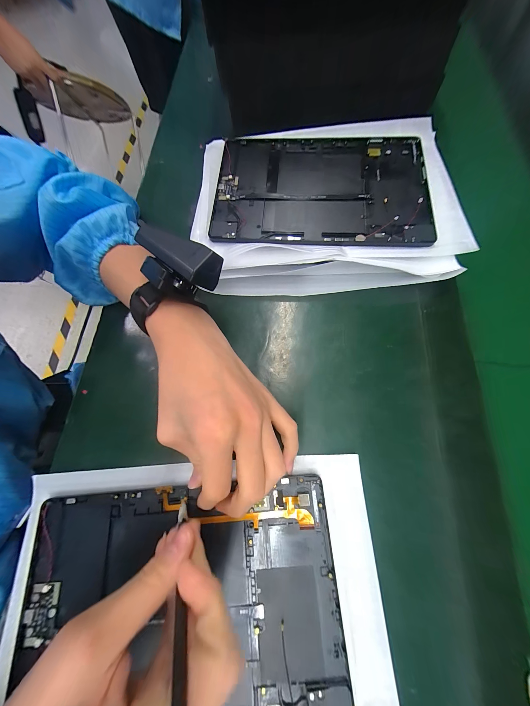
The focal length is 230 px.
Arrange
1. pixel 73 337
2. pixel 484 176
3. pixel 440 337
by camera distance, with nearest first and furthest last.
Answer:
pixel 440 337 → pixel 484 176 → pixel 73 337

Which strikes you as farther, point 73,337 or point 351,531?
point 73,337

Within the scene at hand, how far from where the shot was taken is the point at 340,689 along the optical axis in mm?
160

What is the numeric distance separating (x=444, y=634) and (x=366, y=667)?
0.061 m

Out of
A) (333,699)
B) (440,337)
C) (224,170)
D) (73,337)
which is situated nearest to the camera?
(333,699)

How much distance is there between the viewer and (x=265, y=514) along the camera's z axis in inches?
7.60

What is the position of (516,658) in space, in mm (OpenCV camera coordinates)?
(176, 213, 161)

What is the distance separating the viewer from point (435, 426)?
0.669ft

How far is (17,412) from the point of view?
22.7 centimetres

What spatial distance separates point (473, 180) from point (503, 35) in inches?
11.14

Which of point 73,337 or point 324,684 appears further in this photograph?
point 73,337

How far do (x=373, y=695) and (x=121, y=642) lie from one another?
180mm

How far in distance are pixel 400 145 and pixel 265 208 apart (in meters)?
0.172

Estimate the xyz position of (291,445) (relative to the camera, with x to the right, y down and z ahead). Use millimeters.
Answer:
(22, 77, 194)

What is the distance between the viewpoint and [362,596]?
17.5cm

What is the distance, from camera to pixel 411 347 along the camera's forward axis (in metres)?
0.228

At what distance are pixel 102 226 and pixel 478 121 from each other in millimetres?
871

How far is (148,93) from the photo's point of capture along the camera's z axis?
87.6cm

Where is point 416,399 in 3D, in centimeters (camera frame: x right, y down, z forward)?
(13.9, 4.3, 21.2)

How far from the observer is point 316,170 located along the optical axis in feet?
0.907

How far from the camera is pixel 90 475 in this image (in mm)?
205

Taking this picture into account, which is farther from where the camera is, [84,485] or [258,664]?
[84,485]

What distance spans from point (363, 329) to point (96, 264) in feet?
0.882
